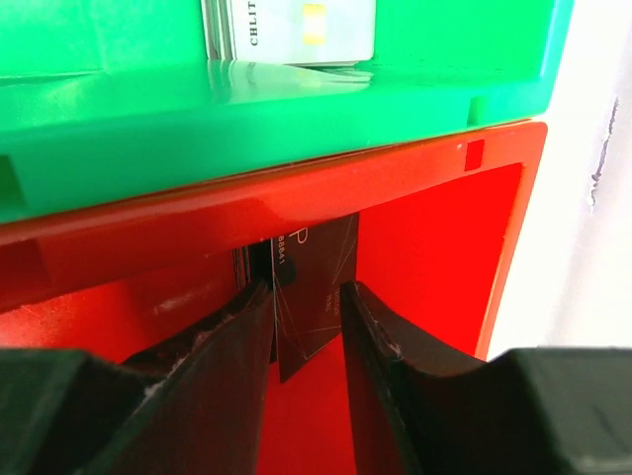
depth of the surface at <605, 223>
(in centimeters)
37.4
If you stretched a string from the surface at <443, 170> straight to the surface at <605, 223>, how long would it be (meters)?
0.385
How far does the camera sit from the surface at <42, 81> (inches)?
3.7
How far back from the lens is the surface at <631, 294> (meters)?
0.377
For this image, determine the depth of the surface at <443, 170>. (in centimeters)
8.5
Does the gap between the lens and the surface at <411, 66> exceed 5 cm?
Yes
